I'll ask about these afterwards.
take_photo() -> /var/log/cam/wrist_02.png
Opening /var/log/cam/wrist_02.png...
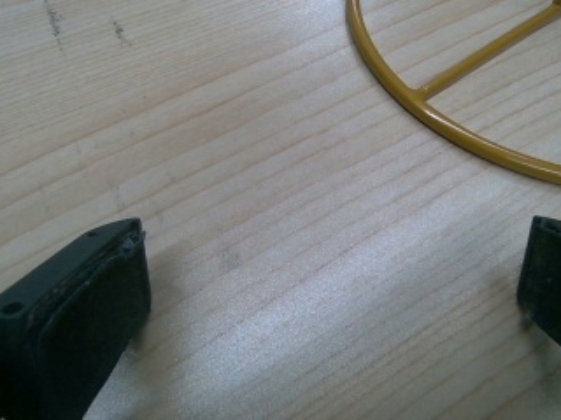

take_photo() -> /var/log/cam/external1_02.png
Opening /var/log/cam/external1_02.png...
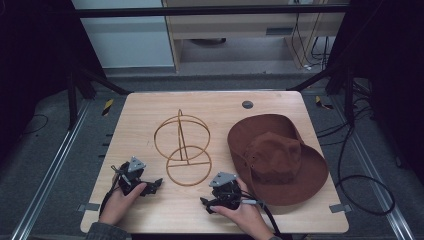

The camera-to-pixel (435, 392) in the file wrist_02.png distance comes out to 10 cm.
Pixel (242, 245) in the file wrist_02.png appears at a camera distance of 12 cm.
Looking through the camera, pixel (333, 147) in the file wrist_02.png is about 13 cm away.
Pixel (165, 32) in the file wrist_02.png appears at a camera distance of 16 cm.
